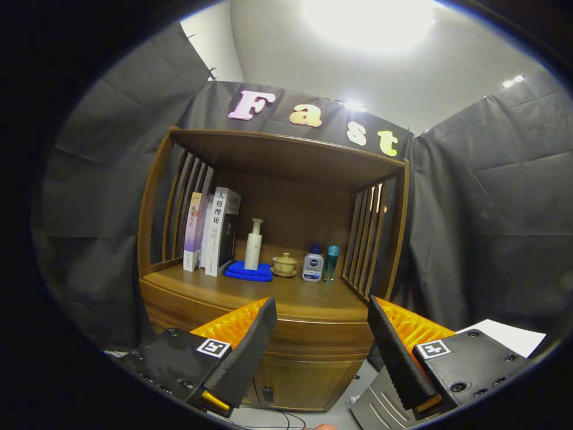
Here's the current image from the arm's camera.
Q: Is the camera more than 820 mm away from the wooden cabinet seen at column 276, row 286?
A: No
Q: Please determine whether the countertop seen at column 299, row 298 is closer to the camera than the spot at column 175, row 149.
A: Yes
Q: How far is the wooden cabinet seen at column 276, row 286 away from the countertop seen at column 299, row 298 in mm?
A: Around 90 mm
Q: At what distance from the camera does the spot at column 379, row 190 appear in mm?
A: Around 479 mm
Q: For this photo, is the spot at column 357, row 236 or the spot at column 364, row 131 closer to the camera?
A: The spot at column 357, row 236
